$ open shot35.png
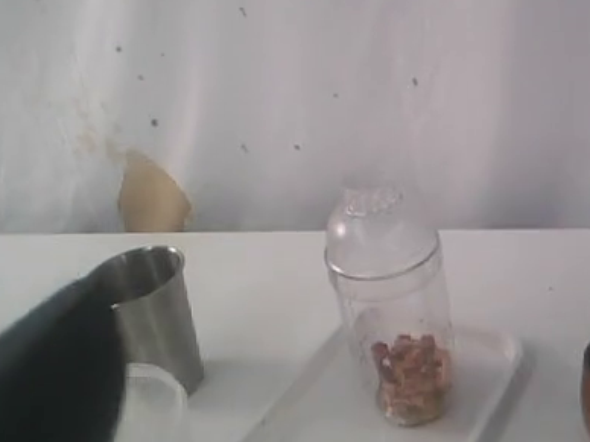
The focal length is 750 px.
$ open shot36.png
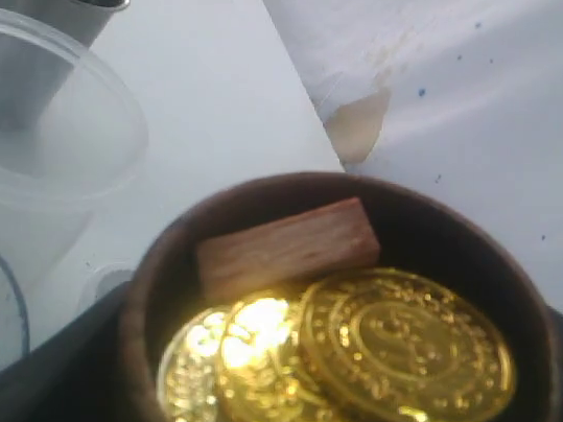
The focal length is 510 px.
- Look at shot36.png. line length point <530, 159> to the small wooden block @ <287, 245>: 58.0 centimetres
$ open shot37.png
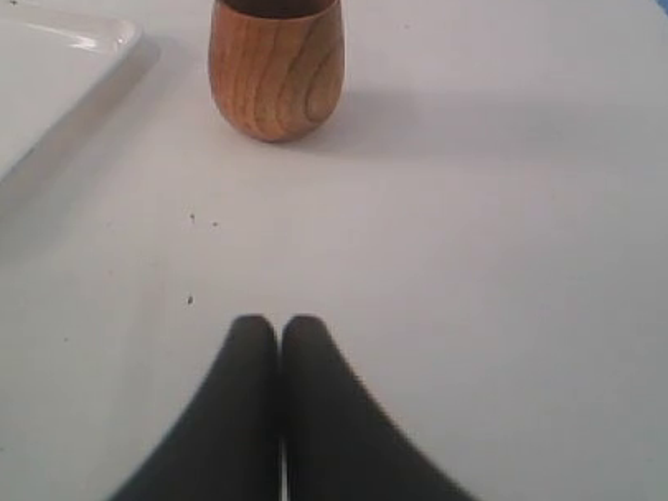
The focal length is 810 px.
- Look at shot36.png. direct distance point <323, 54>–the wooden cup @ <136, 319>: 89.3 centimetres
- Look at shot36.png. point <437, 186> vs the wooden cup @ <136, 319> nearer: The wooden cup @ <136, 319>
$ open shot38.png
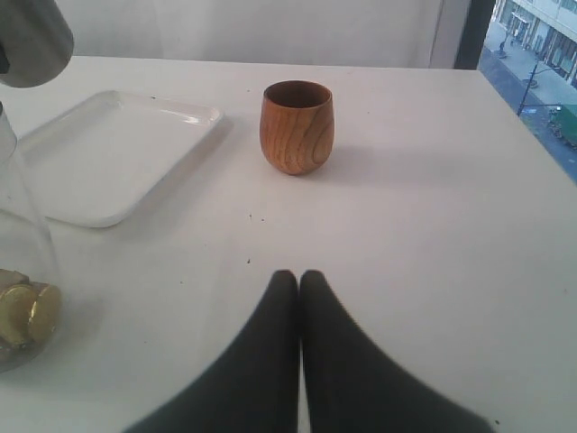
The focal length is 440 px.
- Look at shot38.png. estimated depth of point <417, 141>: 53.0 centimetres
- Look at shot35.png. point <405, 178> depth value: 86.6 centimetres
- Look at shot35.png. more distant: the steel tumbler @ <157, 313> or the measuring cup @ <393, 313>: The steel tumbler
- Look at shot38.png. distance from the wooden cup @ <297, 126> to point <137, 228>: 17.1 centimetres
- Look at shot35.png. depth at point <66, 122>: 97.2 centimetres
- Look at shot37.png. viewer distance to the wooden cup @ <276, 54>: 40.8 centimetres
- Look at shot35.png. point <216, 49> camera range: 85.6 centimetres
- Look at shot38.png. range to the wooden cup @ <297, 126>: 41.6 centimetres
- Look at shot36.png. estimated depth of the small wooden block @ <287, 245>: 10.4 centimetres
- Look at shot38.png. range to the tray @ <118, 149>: 49.4 centimetres
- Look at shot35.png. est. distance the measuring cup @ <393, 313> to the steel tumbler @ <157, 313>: 21.5 centimetres
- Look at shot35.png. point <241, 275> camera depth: 87.7 centimetres
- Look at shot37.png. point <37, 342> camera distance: 33.0 centimetres
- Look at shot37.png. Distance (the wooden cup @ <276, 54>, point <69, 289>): 15.6 centimetres
